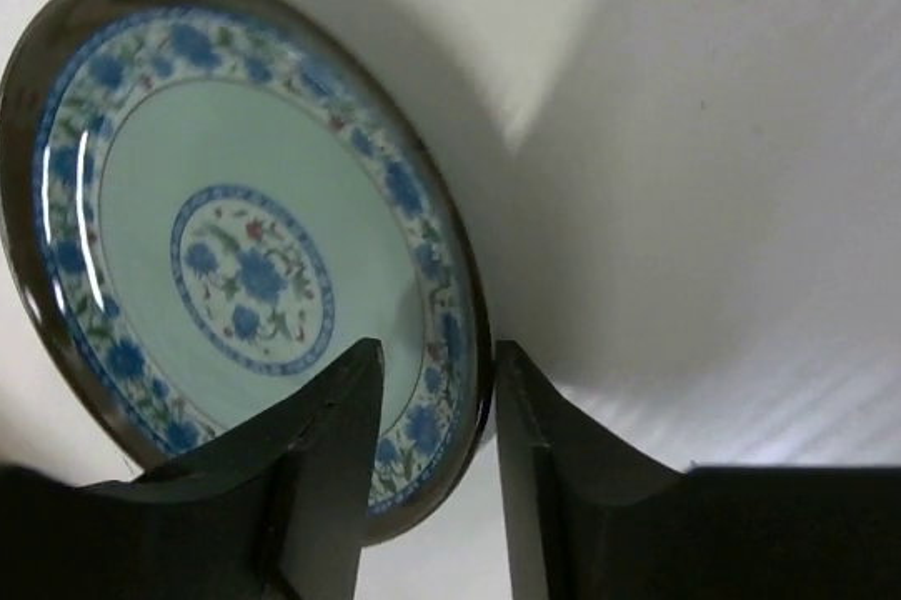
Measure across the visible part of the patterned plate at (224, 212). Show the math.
True size ≈ 14.2 cm
Opposite edges: (41, 12), (438, 501)
Size in pixels = √((438 − 41)² + (501 − 12)²) = 630 px
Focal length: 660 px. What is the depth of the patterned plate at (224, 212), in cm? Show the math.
Distance = focal length × true size / size in pixels = 660 × 14.2 / 630 = 14.9 cm
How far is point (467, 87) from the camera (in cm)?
12.8
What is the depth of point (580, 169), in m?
0.125
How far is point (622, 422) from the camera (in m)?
0.141
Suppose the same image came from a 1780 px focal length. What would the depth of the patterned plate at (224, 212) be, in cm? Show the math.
Distance = focal length × true size / size in pixels = 1780 × 14.2 / 630 = 40.1 cm
